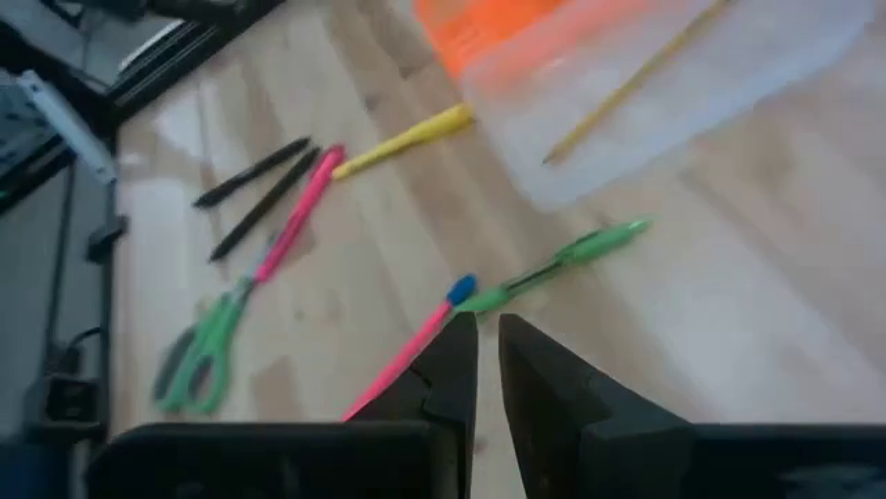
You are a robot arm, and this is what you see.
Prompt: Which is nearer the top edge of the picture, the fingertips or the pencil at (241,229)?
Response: the pencil at (241,229)

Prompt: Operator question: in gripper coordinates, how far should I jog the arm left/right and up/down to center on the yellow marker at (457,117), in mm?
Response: 1 millimeter to the left; 30 millimeters up

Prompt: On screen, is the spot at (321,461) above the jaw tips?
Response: no

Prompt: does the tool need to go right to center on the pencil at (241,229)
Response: no

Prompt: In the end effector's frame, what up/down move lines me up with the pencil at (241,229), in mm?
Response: 69 millimeters down

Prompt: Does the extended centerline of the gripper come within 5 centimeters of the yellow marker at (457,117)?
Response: yes

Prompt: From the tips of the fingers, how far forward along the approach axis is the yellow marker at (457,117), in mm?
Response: 285 millimeters

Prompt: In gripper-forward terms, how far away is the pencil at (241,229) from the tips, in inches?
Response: 11.8 inches

